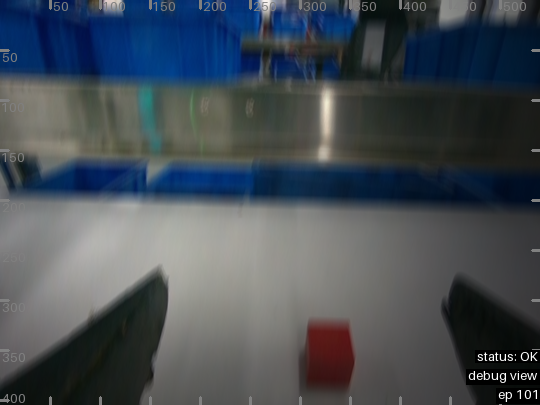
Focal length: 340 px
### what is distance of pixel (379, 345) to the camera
Looks like 11.9 inches.

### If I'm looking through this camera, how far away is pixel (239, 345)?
12.0 inches, roughly.

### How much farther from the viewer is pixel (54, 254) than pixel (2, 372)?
5.2 inches behind.

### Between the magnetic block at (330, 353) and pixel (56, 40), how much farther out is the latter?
22.8 inches farther.

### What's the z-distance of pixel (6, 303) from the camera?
The depth is 13.4 inches.

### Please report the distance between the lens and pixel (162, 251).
I'd estimate 16.4 inches.

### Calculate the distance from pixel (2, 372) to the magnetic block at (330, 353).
10.6 inches or so.

